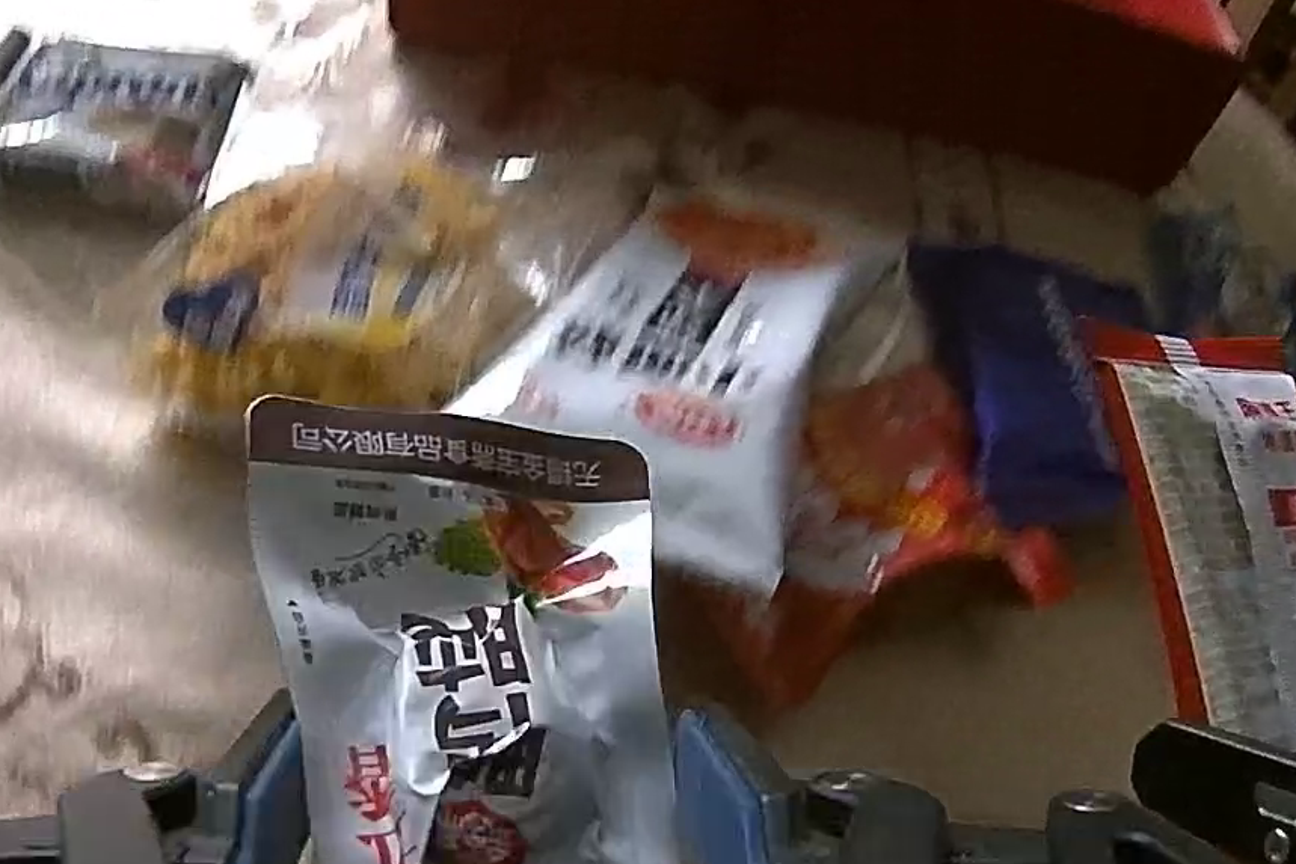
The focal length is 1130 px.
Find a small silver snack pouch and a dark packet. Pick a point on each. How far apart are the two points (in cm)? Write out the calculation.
Small silver snack pouch: at (469, 621), depth ≈ 13.9 cm
Dark packet: at (101, 118), depth ≈ 26.8 cm
Offset in the image plane ≈ 14.7 cm
Depth offset = 26.8 - 13.9 = 12.9 cm
Straight-line distance = √(offset in the image plane² + depth offset²) = √(14.7² + 12.9²) = 19.6 cm
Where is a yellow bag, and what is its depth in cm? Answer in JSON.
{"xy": [326, 290], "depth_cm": 22.8}
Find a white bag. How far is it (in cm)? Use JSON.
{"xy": [690, 367], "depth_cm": 21.9}
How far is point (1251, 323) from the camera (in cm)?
29.7
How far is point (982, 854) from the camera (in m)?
0.091
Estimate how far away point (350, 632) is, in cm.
13.7
